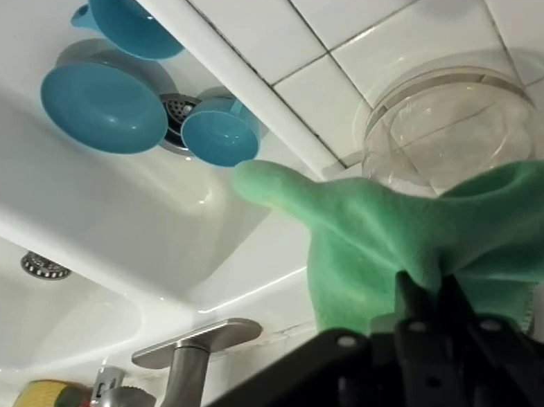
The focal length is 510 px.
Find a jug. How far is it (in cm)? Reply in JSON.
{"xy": [455, 122], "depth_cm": 43.5}
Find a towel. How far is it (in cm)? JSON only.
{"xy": [500, 219], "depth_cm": 15.6}
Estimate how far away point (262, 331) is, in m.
0.77
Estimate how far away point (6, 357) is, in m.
0.94
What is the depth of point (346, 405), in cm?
12.2
